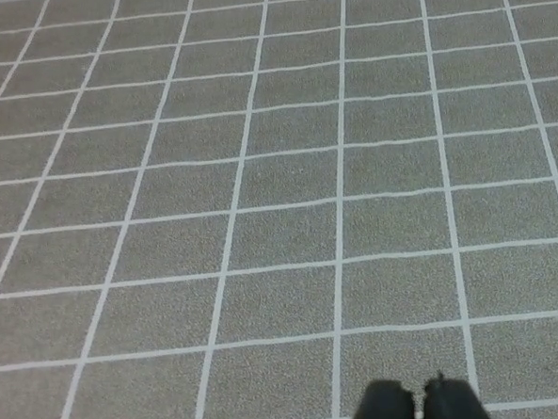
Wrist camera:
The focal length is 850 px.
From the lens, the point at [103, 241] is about 0.383 m away.
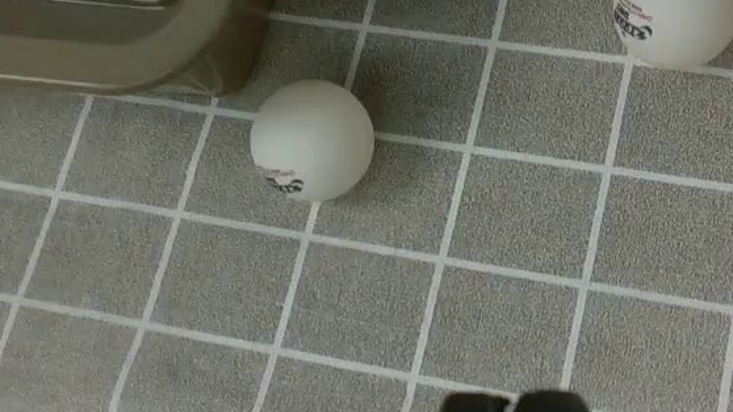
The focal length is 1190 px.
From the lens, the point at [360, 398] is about 0.390 m away.
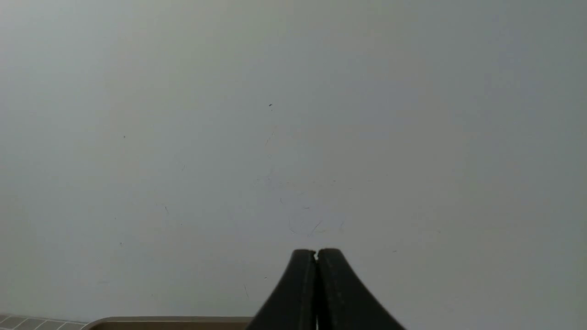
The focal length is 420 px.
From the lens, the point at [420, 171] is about 0.574 m away.
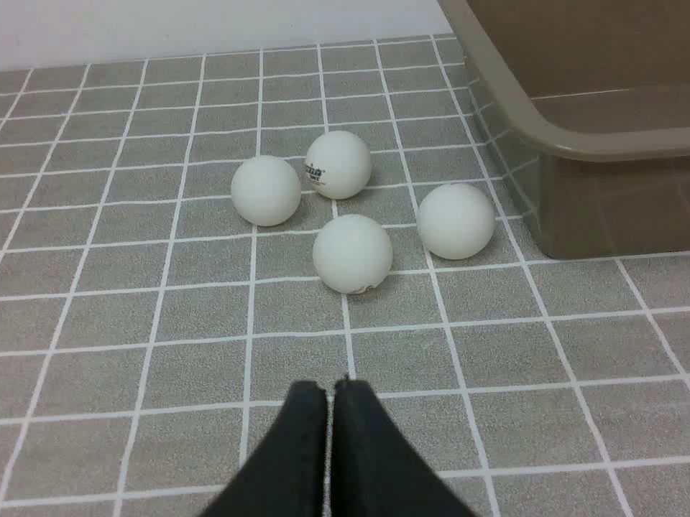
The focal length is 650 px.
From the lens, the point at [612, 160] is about 0.273 m away.
